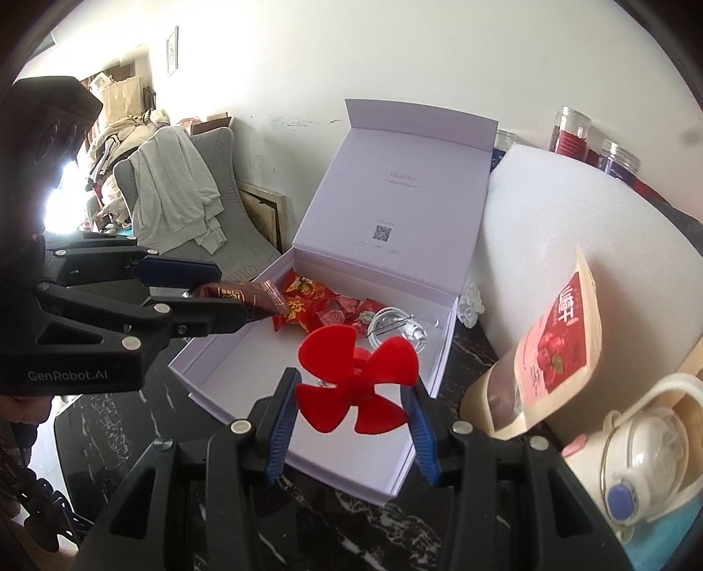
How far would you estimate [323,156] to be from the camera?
0.654 metres

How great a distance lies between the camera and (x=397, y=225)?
315 mm

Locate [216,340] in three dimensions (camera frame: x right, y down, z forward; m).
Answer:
(-0.141, 0.039, 0.261)

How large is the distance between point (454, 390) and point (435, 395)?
81 mm

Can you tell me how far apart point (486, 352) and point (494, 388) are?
11.3 cm

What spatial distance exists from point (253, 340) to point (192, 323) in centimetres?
20.7

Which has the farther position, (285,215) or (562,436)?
(285,215)

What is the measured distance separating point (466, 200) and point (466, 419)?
25.4cm

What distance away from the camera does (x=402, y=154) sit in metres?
0.334

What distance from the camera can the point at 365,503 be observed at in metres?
0.182

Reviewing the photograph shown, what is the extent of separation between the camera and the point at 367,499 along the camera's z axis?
0.183 meters

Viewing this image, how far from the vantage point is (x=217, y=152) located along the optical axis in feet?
2.477

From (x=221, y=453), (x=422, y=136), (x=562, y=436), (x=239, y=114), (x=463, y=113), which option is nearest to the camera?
(x=221, y=453)

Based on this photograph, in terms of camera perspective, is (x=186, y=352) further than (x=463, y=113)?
No

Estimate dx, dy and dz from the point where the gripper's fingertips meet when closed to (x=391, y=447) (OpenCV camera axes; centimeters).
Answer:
(3.7, 9.4, 9.0)

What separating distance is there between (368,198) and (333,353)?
28.1 centimetres

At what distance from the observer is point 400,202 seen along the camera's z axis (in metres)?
0.320

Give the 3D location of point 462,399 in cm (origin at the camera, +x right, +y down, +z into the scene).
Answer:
(11.8, 10.0, 25.3)

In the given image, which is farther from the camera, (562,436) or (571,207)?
(562,436)

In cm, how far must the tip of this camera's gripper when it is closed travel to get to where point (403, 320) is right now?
16.9

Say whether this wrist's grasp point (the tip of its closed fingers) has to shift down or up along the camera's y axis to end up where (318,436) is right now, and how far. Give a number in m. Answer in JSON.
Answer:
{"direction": "down", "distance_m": 0.086}

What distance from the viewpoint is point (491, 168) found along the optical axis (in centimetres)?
30.3

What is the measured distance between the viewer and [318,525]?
0.544 feet

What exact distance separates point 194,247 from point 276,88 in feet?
1.928

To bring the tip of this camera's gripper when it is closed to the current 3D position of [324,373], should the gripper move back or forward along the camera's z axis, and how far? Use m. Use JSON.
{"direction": "back", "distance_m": 0.028}

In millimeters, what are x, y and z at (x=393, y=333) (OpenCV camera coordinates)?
(47, 32, 292)

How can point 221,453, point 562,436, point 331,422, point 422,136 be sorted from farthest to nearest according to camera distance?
point 422,136, point 562,436, point 331,422, point 221,453
